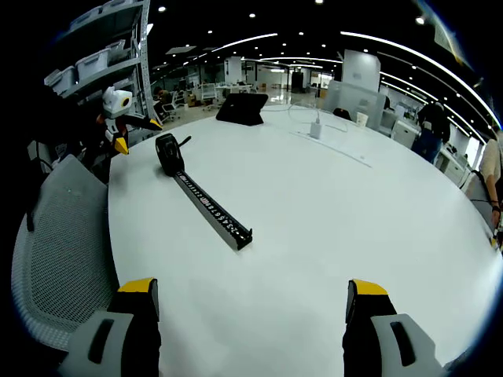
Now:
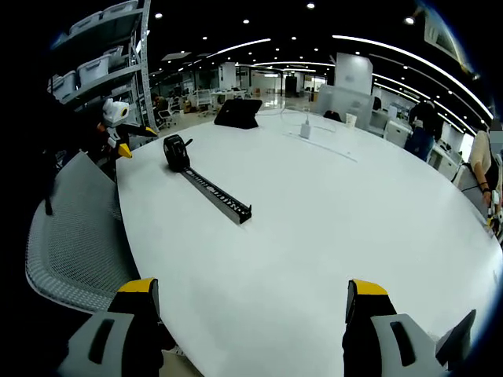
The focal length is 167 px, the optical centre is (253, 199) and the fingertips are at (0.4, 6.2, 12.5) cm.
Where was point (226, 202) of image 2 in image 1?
[222, 220]
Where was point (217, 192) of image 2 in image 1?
[212, 205]
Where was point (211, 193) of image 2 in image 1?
[204, 207]
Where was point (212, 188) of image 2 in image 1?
[207, 201]
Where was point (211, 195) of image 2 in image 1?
[205, 209]
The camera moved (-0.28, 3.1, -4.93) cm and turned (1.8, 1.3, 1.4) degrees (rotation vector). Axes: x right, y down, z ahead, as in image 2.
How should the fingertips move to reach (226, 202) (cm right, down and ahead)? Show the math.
Match in image 1: (222, 220)
Lens distortion: small
Corrected for the turn = (222, 220) rotated by (-1.8, -1.3, -1.4) degrees = (219, 226)
Shift in y = 226 - 202 = 24 px
Pixels from centre = 226 - 199 = 27 px
Depth = (focal length * move down - pixels from centre * move ahead) / shift = (167 * 3.1 - 27 * (-4.93)) / 24 = (517.7 - (-133.11)) / 24 = 650.81 / 24 = 27.1 cm
Right of the camera = (x - centre x) * depth / focal length = (226 - 253) * 27.1 / 167 = -4.4 cm
Down from the camera = (y - centre y) * depth / focal length = (202 - 199) * 27.1 / 167 = 0.5 cm
Offset = (right, down, depth) - fingertips = (-4.4, 0.5, 27.1) - (0.4, 6.2, 12.5) = (-4.8, -5.7, 14.6) cm
Between the fingers? no
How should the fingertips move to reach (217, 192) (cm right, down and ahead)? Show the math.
Match in image 1: (212, 205)
Lens distortion: small
Corrected for the turn = (212, 205) rotated by (-1.8, -1.3, -1.4) degrees = (208, 211)
Shift in y = 211 - 192 = 19 px
Pixels from centre = 211 - 199 = 12 px
Depth = (focal length * move down - pixels from centre * move ahead) / shift = (167 * 3.1 - 12 * (-4.93)) / 19 = (517.7 - (-59.16)) / 19 = 576.86 / 19 = 30.4 cm
Right of the camera = (x - centre x) * depth / focal length = (217 - 253) * 30.4 / 167 = -6.6 cm
Down from the camera = (y - centre y) * depth / focal length = (192 - 199) * 30.4 / 167 = -1.3 cm
Offset = (right, down, depth) - fingertips = (-6.6, -1.3, 30.4) - (0.4, 6.2, 12.5) = (-7.0, -7.5, 17.9) cm
Between the fingers? no
